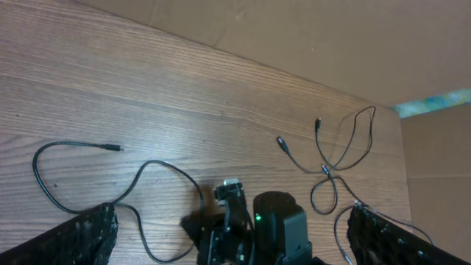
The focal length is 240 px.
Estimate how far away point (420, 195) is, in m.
0.780
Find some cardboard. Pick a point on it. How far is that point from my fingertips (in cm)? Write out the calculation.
Where the fingertips would meet: pixel (233, 217), depth ≈ 9.5 cm
Cardboard: pixel (436, 131), depth ≈ 77.4 cm
Ahead = object depth - fingertip depth = 77.4 - 9.5 = 67.9 cm
Right of the fingertips ≈ 65.4 cm
Down from the fingertips ≈ -3.9 cm
Total distance = √(ahead² + right² + down²) = √(67.9² + 65.4² + (-3.9)²) = 94.4 cm
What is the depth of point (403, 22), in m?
0.447
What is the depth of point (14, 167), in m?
0.352
